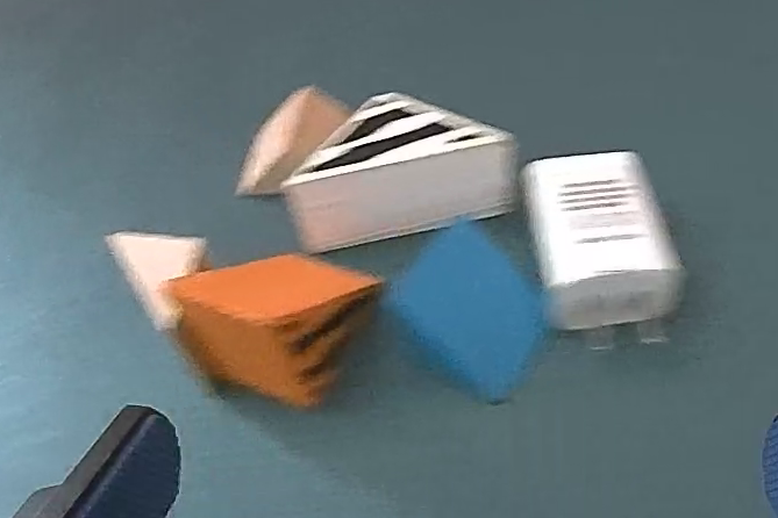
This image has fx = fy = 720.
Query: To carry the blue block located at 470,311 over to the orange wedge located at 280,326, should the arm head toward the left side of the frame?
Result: Yes
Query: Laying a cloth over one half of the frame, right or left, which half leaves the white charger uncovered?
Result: Left
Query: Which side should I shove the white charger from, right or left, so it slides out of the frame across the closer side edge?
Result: Left
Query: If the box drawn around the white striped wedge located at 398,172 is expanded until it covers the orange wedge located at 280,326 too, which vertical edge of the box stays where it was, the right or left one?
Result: Right
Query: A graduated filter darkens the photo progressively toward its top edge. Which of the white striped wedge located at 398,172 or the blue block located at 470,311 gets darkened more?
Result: The white striped wedge
